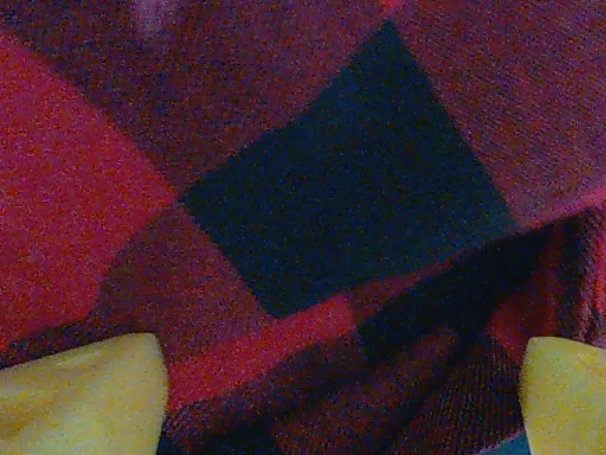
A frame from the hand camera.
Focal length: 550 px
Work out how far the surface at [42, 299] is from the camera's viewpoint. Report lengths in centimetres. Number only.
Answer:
7.9
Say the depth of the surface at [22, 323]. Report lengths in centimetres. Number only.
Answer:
7.9
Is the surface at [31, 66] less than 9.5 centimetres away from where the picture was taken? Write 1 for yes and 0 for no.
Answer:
1
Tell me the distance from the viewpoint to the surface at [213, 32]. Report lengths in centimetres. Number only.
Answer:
6.8
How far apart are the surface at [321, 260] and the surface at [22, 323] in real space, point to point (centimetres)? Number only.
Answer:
4.4
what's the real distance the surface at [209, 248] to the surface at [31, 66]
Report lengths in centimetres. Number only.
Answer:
3.4
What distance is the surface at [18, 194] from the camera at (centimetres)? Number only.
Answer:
7.3
